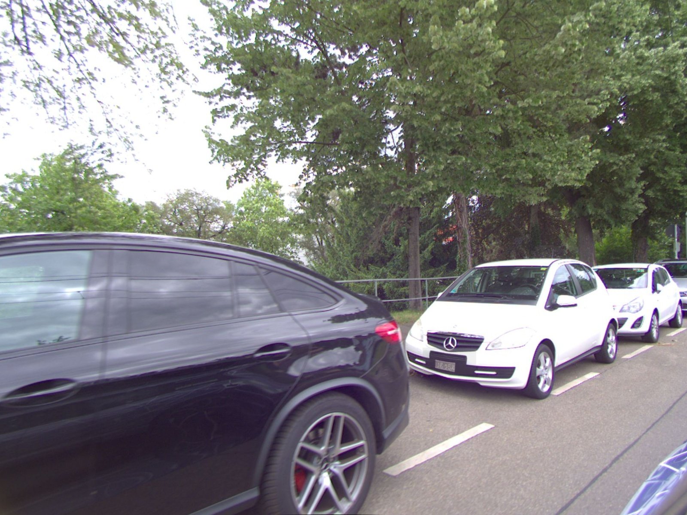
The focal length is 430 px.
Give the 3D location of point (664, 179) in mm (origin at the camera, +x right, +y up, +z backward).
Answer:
(14668, 3442, -19966)

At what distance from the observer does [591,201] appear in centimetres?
1820

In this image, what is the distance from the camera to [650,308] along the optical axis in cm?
809

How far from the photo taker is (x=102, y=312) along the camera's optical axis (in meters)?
3.14

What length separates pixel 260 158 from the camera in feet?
36.0

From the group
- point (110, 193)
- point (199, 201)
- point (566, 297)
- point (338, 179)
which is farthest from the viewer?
point (110, 193)

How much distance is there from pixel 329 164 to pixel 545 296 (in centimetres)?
523

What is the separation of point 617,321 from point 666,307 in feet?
9.19

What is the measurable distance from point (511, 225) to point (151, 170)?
80.6 ft

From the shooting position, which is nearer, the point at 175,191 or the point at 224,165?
the point at 224,165

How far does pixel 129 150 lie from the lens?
30.9 feet

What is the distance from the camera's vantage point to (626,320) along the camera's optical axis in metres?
8.06

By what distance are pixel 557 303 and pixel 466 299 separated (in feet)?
3.51

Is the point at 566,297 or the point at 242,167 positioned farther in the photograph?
the point at 242,167

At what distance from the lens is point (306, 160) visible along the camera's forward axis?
38.3ft

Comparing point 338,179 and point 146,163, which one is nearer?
point 338,179

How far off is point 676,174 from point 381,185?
1855cm

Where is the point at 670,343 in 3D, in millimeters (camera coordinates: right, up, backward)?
(5866, -1492, -7866)

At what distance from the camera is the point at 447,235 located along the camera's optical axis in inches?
1095

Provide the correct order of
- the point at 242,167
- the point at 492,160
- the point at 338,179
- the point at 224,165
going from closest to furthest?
1. the point at 338,179
2. the point at 492,160
3. the point at 242,167
4. the point at 224,165

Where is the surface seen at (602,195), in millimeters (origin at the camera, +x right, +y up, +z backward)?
(11470, 2655, -19283)

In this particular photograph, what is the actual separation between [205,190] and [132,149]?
117 ft

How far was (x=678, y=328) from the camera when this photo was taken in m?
9.66
